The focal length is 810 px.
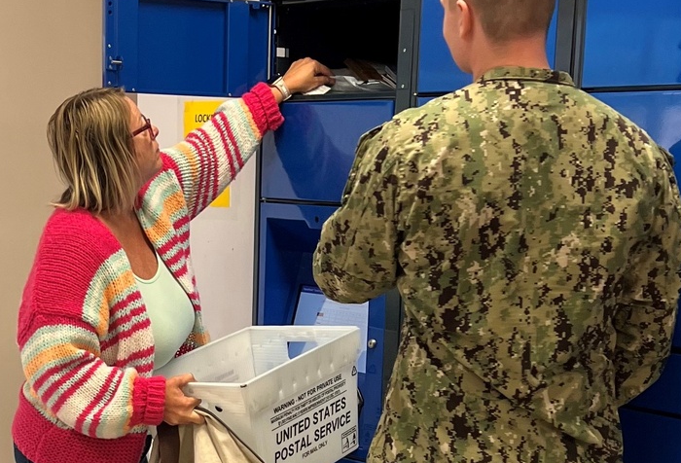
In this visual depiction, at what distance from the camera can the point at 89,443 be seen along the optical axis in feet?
5.80

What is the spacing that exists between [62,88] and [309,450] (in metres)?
1.86

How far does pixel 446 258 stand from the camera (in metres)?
1.39

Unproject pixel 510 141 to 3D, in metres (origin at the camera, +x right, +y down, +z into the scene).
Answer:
(0.28, -0.15, 1.34)

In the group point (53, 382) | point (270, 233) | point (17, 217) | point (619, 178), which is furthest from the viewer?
point (17, 217)

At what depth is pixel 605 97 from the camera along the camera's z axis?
1.82 metres

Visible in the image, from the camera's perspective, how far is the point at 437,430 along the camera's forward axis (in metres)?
1.46

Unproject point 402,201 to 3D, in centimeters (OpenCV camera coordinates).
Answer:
(10, -5, 137)

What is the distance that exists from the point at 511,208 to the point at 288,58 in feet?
4.17

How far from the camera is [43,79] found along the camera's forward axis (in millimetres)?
2947

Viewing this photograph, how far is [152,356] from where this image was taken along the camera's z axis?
175 cm

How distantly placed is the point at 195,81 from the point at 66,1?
3.32 ft

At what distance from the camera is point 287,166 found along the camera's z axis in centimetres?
232

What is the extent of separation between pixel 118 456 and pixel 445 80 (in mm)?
1172

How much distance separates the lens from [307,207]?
2291 millimetres

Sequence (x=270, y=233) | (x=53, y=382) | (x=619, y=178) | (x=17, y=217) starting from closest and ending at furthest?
(x=619, y=178) < (x=53, y=382) < (x=270, y=233) < (x=17, y=217)

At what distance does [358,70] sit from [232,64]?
37 cm

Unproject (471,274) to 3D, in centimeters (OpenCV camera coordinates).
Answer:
(22, 7, 139)

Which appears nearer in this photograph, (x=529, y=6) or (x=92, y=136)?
(x=529, y=6)

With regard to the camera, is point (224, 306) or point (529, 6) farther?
point (224, 306)

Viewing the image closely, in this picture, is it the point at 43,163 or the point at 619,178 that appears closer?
the point at 619,178

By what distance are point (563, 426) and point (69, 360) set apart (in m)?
0.94

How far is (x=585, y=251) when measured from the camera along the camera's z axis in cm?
136
